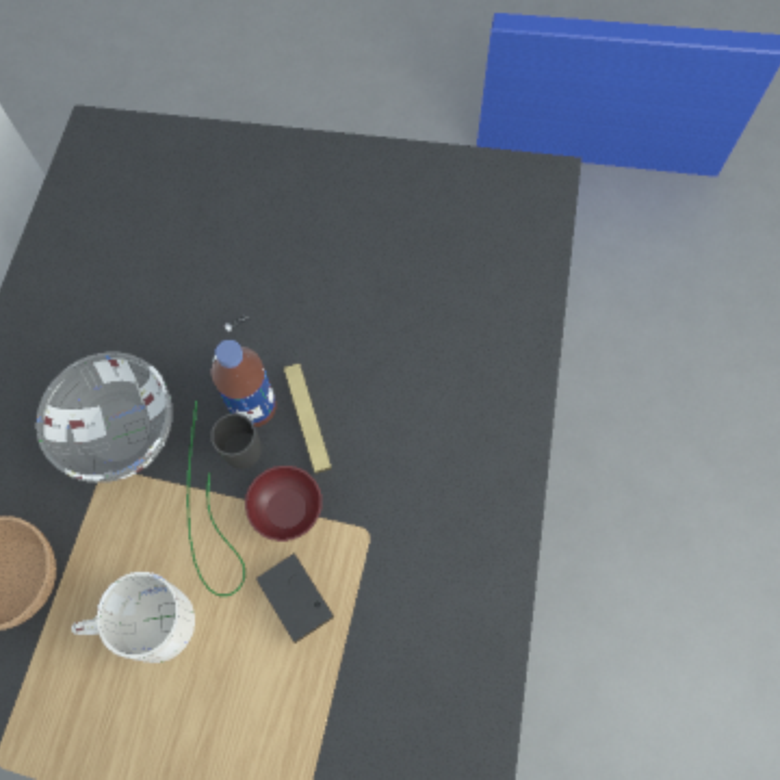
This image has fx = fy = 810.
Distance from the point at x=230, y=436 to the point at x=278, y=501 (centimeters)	11 centimetres
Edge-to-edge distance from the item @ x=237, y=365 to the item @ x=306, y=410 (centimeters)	2 centimetres
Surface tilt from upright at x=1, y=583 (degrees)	90 deg
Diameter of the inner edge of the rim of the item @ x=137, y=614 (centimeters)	9 centimetres
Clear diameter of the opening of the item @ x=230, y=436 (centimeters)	5 centimetres
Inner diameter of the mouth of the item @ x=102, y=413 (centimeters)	16 centimetres
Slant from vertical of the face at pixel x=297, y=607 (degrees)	90 deg
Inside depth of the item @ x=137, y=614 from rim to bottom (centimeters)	7 centimetres
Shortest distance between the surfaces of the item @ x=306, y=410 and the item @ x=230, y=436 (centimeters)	6 centimetres
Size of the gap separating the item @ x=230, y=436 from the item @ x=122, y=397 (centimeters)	6 centimetres
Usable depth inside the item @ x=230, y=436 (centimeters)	6 centimetres
